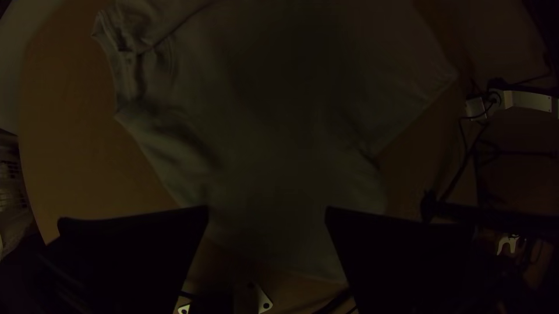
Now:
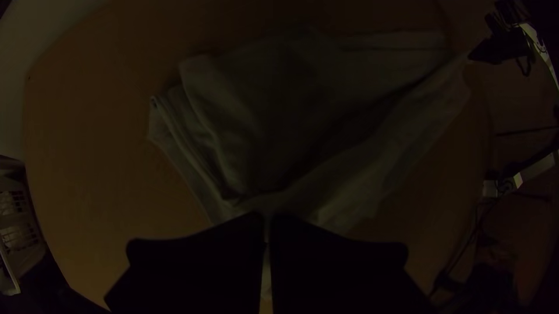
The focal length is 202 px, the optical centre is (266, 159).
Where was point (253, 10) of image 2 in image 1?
out of view
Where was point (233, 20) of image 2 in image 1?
out of view
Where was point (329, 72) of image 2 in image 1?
out of view
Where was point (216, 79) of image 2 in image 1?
out of view
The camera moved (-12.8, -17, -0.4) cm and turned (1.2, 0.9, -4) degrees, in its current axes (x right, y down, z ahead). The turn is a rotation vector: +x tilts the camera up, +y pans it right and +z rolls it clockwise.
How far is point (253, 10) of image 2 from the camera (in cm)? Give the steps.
In image 1: out of view, so can't triangulate
Depth by eye ≈ 20.3 cm
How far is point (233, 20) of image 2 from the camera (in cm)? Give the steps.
In image 1: out of view, so can't triangulate
Depth by eye ≈ 19.8 cm
